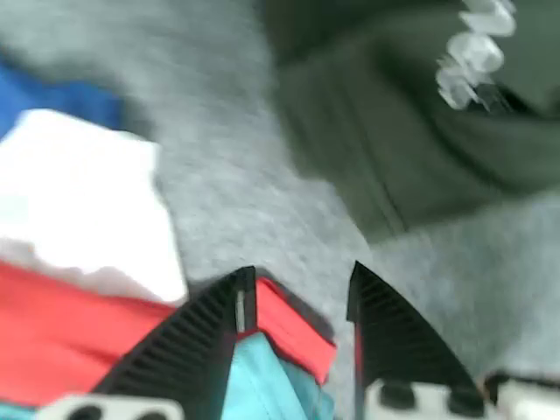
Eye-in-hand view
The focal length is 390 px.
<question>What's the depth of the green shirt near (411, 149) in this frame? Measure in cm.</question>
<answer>Around 17.4 centimeters.</answer>
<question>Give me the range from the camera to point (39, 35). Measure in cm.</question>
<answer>Around 15.1 centimeters.</answer>
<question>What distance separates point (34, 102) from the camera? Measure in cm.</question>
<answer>Around 15.0 centimeters.</answer>
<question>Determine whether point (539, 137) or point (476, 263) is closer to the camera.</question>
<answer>Point (539, 137).</answer>
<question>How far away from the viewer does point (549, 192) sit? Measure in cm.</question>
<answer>Around 18.2 centimeters.</answer>
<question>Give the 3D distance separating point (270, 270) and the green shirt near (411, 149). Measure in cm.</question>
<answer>Around 8.8 centimeters.</answer>
